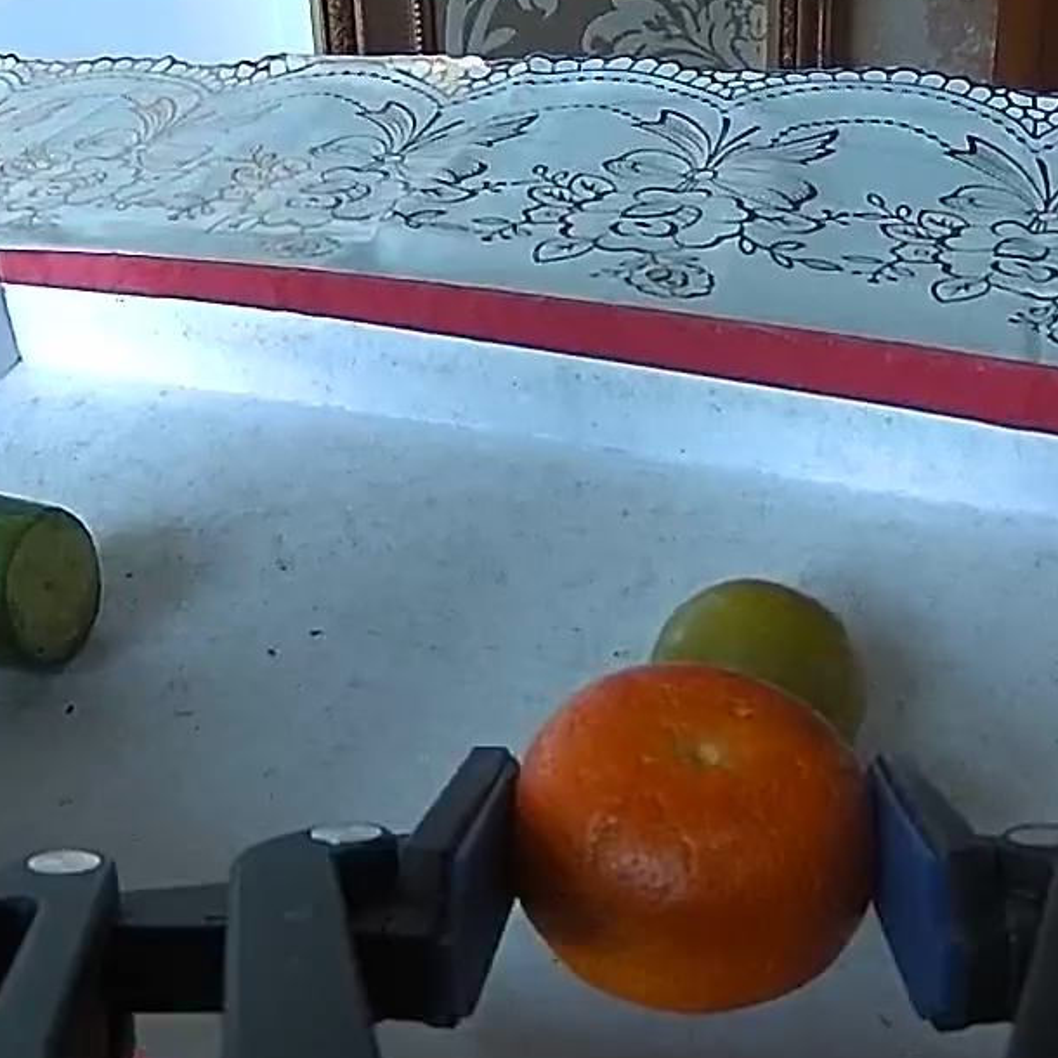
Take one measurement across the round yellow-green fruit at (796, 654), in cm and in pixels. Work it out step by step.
Real span: about 3.0 cm
Opposite edges: (681, 607), (864, 682)
Span in pixels = sqrt((864 - 681)^2 + (682 - 607)^2) = 198 px
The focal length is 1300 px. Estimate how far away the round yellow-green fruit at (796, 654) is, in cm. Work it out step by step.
Distance from the camera = focal length * real span / span in pixels = 1300 * 3.0 / 198 = 19.7 cm
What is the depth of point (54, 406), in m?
0.31
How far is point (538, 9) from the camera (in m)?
0.87
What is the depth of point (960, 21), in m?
1.12
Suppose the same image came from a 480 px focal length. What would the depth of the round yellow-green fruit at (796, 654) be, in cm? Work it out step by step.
Distance from the camera = focal length * real span / span in pixels = 480 * 3.0 / 198 = 7.3 cm
